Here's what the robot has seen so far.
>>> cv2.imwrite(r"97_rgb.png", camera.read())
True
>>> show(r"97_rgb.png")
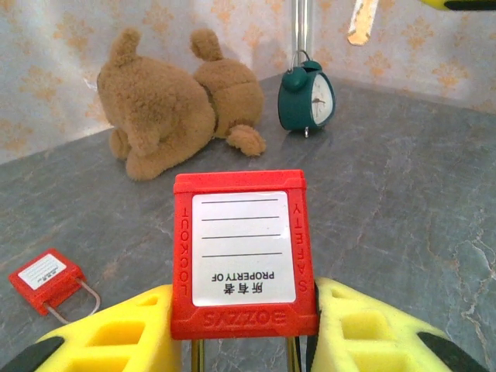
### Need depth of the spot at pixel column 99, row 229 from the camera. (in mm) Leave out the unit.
316

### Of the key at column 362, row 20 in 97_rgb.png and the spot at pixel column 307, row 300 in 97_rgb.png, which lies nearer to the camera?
spot at pixel column 307, row 300 in 97_rgb.png

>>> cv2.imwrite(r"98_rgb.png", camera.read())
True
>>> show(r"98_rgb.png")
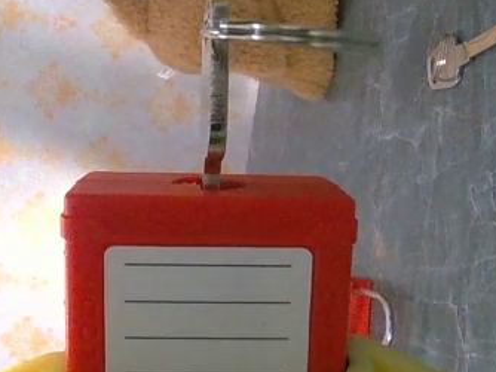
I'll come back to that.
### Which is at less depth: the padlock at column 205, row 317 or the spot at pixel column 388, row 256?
padlock at column 205, row 317

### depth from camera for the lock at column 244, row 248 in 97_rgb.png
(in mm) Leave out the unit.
84

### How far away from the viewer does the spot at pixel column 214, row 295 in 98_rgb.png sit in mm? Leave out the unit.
76

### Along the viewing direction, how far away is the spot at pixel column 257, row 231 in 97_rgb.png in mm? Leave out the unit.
86

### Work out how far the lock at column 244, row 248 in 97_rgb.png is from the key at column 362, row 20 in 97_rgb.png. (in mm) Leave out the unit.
85

